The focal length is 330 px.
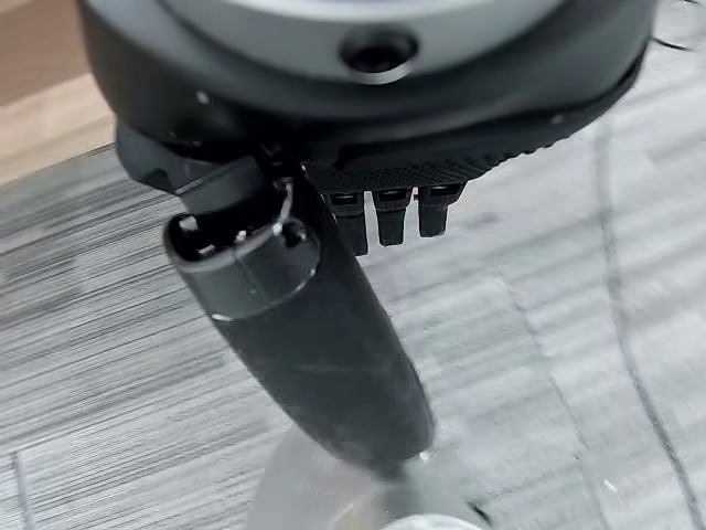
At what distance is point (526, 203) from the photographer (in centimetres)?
60.3

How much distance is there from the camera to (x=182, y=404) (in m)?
0.58

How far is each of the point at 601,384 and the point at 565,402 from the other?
67mm

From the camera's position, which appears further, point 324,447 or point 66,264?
point 66,264

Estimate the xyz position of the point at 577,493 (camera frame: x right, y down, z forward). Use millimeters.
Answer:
(353, 340, 521)

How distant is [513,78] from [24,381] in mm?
873

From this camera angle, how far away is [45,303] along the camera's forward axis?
0.63 metres

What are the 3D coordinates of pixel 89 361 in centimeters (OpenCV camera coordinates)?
(-48.1, 15.5, 60.7)

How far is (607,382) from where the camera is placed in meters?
0.55

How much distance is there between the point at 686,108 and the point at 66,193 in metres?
1.21

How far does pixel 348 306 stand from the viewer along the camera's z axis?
7.3 centimetres

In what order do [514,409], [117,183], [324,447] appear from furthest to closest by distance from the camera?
[117,183]
[514,409]
[324,447]

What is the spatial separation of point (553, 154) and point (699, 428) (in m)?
0.52

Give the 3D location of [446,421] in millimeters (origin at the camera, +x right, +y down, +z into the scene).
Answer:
(154, 239, 551)

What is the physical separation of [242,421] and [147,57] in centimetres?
62.1

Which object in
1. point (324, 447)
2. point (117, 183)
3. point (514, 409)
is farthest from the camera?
point (117, 183)

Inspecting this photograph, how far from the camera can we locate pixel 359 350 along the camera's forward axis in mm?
79

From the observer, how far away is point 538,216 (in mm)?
597

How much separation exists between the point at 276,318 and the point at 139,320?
0.67 m

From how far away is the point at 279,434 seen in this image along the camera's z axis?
56.5 centimetres

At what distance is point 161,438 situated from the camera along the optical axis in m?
0.58

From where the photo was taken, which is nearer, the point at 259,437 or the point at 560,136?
the point at 560,136

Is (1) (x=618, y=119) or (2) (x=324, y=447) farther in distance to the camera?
(1) (x=618, y=119)
